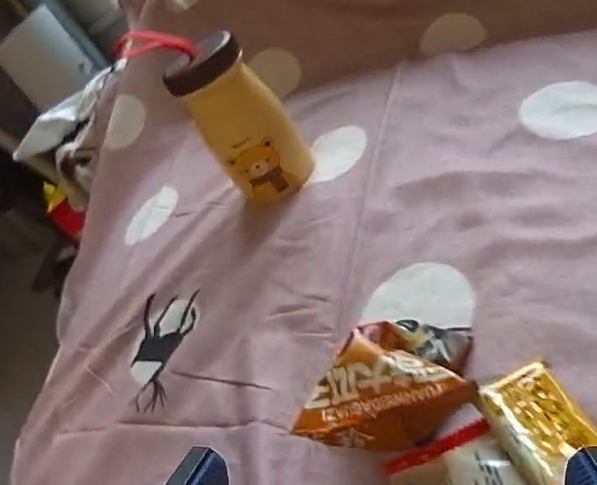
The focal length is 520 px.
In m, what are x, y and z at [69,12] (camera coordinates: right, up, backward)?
(-0.592, 0.581, -1.117)

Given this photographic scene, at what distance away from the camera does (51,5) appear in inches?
40.56

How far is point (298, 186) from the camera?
416 mm

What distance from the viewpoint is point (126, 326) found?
1.322 ft

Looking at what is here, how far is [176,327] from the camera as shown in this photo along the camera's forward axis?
37.6 centimetres

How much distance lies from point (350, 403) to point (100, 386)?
254mm

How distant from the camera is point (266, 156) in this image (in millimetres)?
395

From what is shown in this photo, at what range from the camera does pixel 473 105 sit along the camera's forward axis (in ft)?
1.21

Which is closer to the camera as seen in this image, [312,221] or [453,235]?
[453,235]

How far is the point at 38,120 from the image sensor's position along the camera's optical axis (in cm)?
69.1

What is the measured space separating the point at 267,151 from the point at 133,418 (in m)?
0.22

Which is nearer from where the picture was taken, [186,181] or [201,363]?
[201,363]

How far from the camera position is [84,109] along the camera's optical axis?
0.71m

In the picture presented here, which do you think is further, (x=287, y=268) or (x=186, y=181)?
(x=186, y=181)

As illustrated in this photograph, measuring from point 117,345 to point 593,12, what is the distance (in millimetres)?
501

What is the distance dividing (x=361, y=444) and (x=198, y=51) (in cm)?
29.3

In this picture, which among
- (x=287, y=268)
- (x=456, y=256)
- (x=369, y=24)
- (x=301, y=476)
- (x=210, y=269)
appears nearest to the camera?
(x=301, y=476)

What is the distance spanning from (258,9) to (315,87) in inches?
4.84

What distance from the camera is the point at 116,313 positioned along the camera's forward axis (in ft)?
1.39

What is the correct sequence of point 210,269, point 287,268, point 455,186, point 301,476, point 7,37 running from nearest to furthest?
point 301,476
point 455,186
point 287,268
point 210,269
point 7,37

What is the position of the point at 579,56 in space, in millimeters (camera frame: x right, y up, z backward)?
(215, 158, -352)

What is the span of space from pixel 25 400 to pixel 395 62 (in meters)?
1.35

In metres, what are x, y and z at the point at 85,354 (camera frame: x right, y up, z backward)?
(-0.187, -0.089, -0.413)
